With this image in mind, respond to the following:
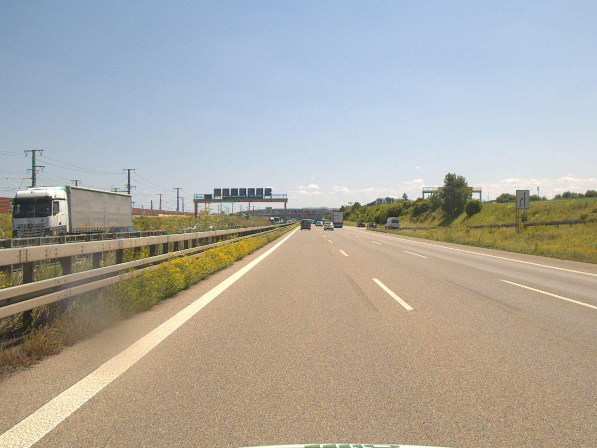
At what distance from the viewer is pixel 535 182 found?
171ft

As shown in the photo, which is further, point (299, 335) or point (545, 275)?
point (545, 275)

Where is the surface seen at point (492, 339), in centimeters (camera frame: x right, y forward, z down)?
(260, 798, 147)

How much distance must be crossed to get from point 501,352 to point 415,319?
256cm

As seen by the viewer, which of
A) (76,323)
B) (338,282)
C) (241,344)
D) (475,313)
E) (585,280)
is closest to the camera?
(241,344)

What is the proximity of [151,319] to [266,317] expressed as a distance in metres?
1.81

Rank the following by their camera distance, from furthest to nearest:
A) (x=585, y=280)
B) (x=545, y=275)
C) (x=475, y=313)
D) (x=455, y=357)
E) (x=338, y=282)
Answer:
(x=545, y=275)
(x=585, y=280)
(x=338, y=282)
(x=475, y=313)
(x=455, y=357)

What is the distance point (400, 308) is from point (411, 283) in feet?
15.4

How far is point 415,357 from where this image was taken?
268 inches

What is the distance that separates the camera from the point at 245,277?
16705 mm

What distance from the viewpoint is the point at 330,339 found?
7929 mm

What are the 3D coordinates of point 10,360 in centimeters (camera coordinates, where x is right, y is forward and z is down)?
(-301, 642, 136)

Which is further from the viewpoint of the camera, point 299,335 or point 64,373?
point 299,335

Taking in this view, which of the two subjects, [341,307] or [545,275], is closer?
[341,307]

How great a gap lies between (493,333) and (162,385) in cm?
482

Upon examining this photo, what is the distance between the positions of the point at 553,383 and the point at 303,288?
8646mm

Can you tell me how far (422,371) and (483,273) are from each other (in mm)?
13155

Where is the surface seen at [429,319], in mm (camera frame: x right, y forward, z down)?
(2103, 9593, 1460)

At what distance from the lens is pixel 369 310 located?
1053cm

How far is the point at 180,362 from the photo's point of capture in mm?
6565

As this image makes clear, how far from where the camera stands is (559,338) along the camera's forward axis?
805 centimetres

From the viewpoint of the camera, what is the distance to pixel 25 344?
7.47m

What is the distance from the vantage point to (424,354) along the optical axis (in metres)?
7.01
